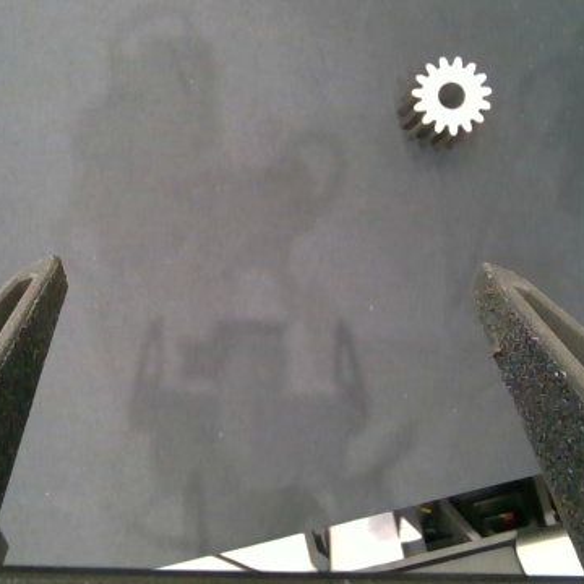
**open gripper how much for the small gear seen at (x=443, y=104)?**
Around 3.9 cm, I'd say.

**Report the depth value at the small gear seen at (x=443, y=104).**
The small gear seen at (x=443, y=104) sits about 29.7 cm away.

